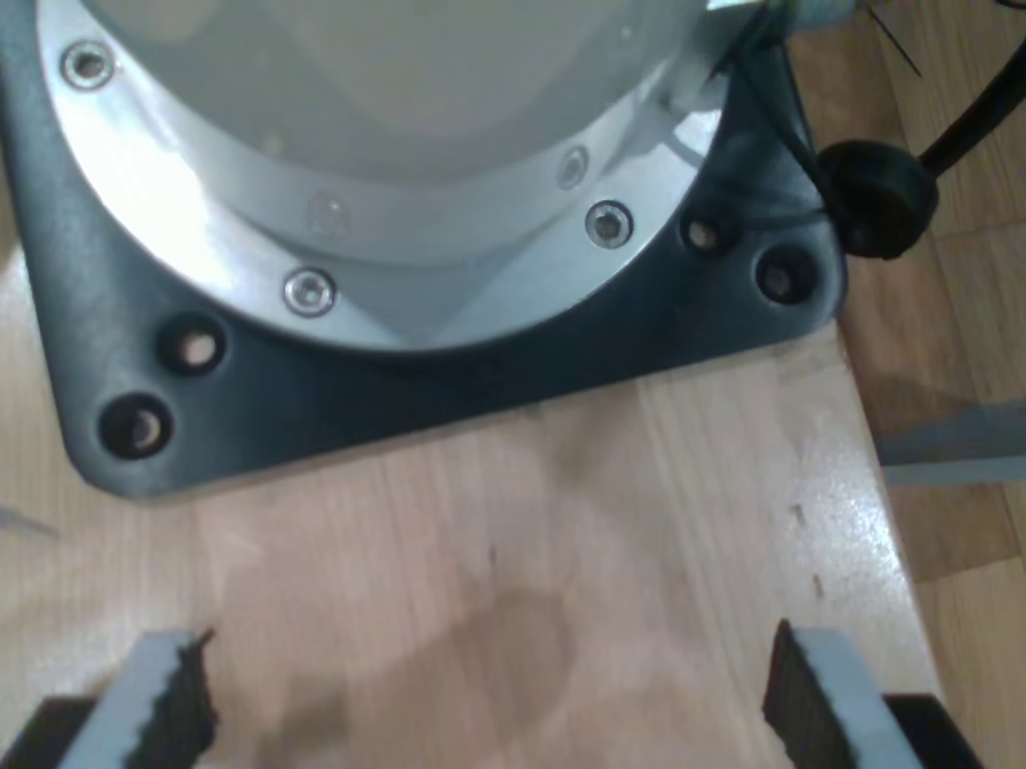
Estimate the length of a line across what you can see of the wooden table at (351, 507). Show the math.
Actual size ≈ 16.2 cm
Opposite edges: (10, 507), (888, 507)
Size in the image = 888 - 10 = 878 px
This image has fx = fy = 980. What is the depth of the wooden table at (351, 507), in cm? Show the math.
Distance = focal length × actual size / size in the image = 980 × 16.2 / 878 = 18.1 cm
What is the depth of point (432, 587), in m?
0.179
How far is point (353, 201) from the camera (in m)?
0.105
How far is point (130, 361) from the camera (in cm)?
17.2
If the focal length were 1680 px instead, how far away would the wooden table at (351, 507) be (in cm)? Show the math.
Distance = focal length × actual size / size in the image = 1680 × 16.2 / 878 = 31.0 cm
